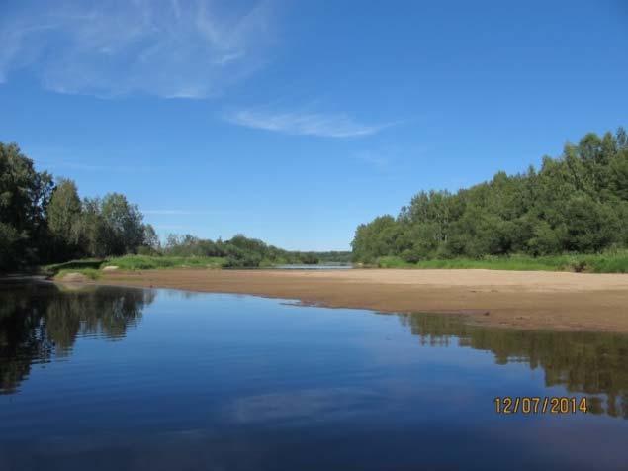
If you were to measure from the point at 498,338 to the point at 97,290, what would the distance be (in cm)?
3479

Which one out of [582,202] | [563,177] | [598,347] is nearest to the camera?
[598,347]

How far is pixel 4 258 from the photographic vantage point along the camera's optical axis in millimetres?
65250

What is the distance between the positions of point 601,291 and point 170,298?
25913 mm

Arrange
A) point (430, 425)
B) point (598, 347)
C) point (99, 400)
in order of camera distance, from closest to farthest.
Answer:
point (430, 425) < point (99, 400) < point (598, 347)

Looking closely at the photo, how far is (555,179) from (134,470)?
84970 millimetres

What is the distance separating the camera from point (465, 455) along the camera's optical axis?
6156 mm

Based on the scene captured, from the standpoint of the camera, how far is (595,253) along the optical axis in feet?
195

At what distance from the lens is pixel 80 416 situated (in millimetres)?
7859

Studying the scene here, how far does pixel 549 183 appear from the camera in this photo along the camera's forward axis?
7869 cm

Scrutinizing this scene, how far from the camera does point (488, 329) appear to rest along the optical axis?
1573 cm

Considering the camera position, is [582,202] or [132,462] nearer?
[132,462]

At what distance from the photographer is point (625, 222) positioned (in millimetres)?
61406

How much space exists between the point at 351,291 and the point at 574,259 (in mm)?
32779

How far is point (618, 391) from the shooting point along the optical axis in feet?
28.6

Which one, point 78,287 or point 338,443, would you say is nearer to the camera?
point 338,443

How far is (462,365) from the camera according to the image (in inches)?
436

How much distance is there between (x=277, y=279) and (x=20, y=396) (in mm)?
44046

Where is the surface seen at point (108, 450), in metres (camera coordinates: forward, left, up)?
(6.39, 2.70, -2.82)

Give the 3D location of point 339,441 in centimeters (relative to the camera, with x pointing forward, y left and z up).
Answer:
(668, -35, -283)

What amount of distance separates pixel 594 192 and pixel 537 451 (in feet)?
252

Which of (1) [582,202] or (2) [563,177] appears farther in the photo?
(2) [563,177]

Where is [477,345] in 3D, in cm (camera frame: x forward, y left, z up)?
(1332, -446, -301)
